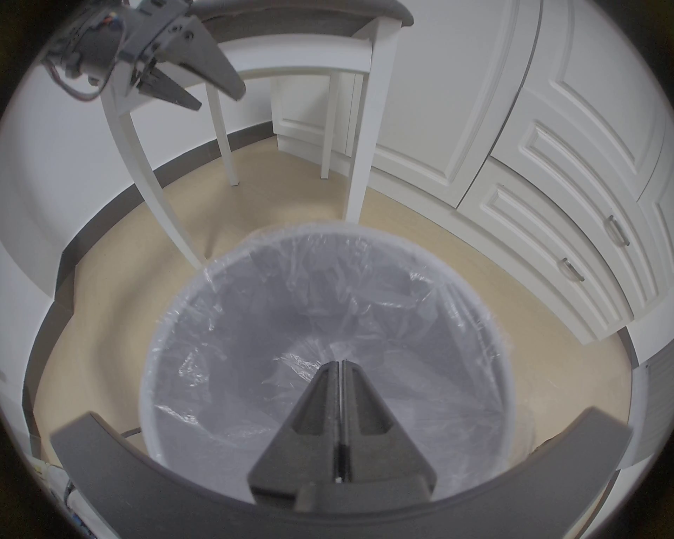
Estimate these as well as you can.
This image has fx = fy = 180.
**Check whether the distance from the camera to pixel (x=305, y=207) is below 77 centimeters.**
yes

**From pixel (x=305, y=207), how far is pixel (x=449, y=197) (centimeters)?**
Approximately 41.7 centimeters.

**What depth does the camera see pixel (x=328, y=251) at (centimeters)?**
I'd say 13.8 centimeters.

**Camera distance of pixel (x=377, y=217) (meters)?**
Depth: 0.521 meters.

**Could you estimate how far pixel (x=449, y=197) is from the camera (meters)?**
About 0.445 meters.

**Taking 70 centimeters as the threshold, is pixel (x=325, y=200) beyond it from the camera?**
no

